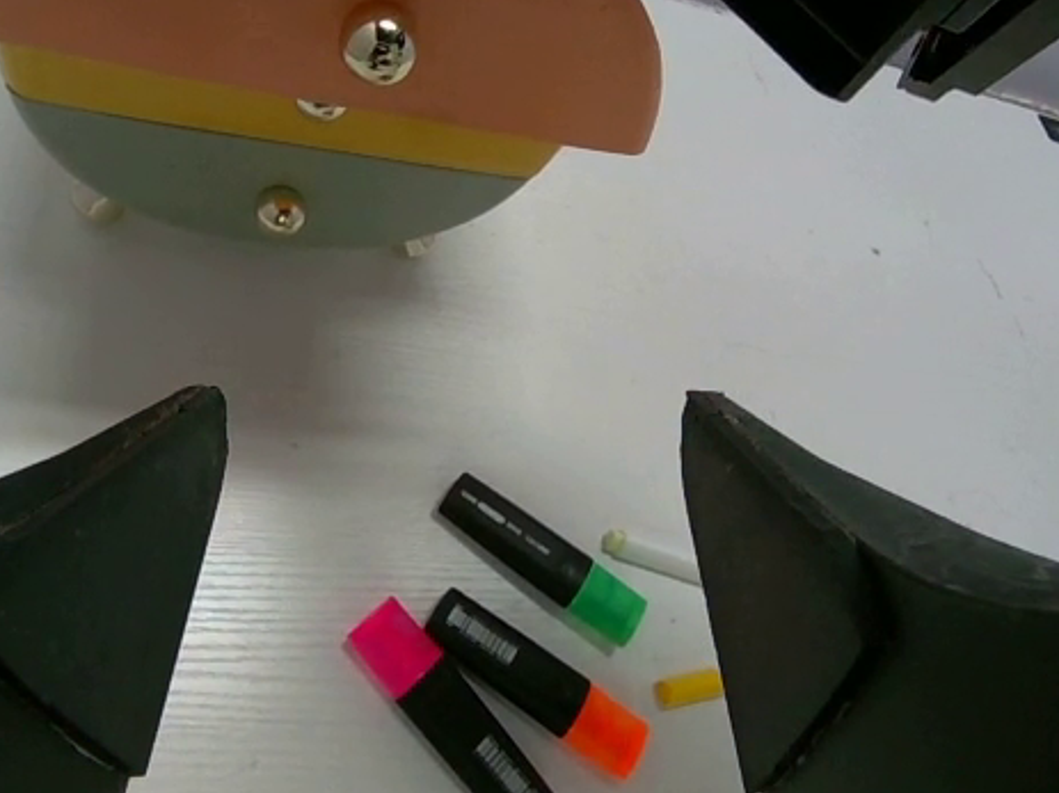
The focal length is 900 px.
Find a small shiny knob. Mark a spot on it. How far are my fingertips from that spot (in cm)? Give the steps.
Where the fingertips would meet: pixel (448, 409), depth: about 14.9 cm
Small shiny knob: pixel (378, 53), depth: about 24.8 cm
Ahead = object depth - fingertip depth = 24.8 - 14.9 = 9.9 cm
Right of the fingertips: about -2.3 cm
Down from the fingertips: about -8.7 cm
Total distance = sqrt(ahead^2 + right^2 + down^2) = sqrt(9.9^2 + (-2.3)^2 + (-8.7)^2) = 13.4 cm
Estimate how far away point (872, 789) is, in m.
0.08
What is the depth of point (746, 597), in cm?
11.1
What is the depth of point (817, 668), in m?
0.09
